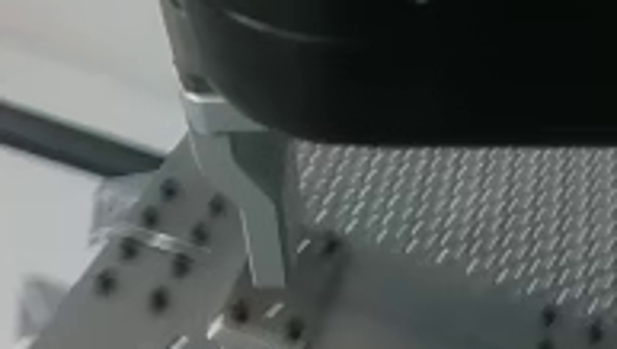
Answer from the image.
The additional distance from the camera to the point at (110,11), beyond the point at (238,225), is one hundred thirty-one centimetres.
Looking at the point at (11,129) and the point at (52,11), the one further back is the point at (52,11).
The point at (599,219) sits sixty-seven centimetres from the camera.
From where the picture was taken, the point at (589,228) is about sixty-six centimetres away.
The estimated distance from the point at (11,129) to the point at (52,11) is one hundred thirty-three centimetres.
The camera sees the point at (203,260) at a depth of fifty-five centimetres.
